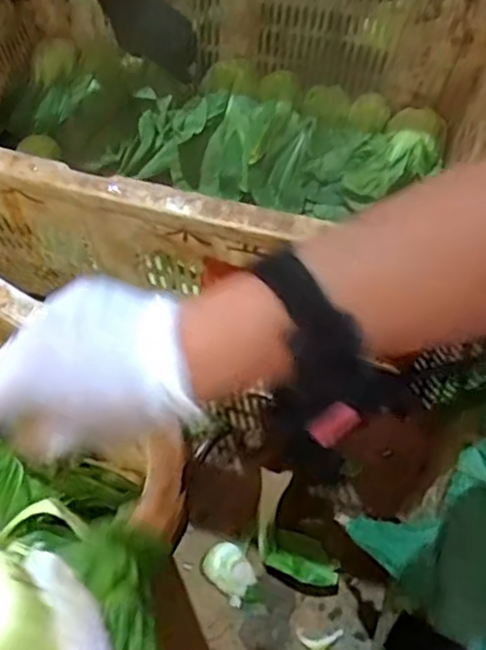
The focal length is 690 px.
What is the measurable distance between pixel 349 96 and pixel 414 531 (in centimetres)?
59.6

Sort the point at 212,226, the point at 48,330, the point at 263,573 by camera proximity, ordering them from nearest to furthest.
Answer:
the point at 48,330, the point at 212,226, the point at 263,573

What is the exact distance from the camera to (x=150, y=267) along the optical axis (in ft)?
2.068

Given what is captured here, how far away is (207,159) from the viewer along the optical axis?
90.4 cm

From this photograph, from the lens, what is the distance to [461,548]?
531mm

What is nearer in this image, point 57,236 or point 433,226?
point 433,226

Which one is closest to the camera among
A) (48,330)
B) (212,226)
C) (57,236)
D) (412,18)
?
(48,330)

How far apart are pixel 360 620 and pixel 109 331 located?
52.5cm

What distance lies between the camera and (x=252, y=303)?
0.321 meters

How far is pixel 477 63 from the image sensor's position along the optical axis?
2.694 feet

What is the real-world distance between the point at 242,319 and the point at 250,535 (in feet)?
1.574

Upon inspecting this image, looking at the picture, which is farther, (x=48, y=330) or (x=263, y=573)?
(x=263, y=573)

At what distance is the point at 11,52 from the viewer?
35.45 inches

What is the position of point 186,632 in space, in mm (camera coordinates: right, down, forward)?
(-60, 306, 716)

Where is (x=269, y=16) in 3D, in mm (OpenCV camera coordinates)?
(34, -405, 879)

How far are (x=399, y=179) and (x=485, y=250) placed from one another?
1.785ft

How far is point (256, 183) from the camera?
0.874 meters

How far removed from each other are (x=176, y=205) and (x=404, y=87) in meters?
0.540

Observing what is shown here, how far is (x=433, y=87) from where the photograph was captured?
891 millimetres

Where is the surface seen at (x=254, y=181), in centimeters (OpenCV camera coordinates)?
(1.3, -18.5, 87.2)

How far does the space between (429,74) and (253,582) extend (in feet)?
2.093

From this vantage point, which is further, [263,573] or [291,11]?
[291,11]

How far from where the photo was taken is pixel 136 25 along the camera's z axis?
32.14 inches
